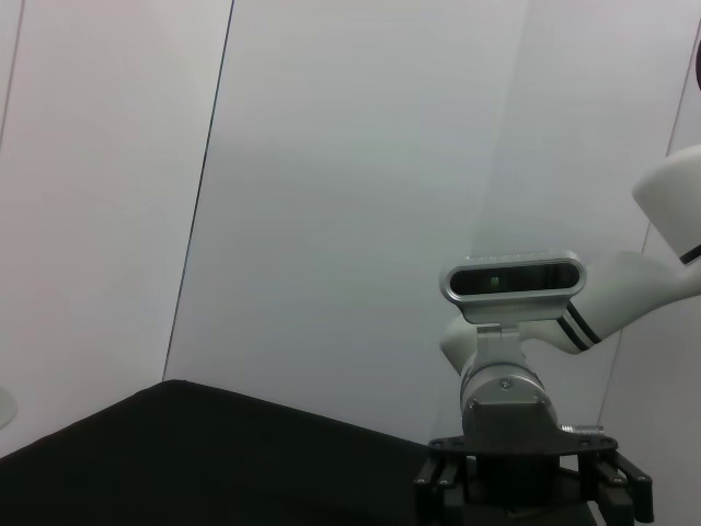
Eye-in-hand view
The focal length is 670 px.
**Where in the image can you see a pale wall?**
(362, 197)

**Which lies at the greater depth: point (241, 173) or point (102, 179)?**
Point (241, 173).

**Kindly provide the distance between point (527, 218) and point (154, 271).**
47.6cm.

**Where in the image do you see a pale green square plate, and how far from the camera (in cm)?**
There isn't a pale green square plate in this view.

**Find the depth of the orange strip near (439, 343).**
I don't see any orange strip in this image.

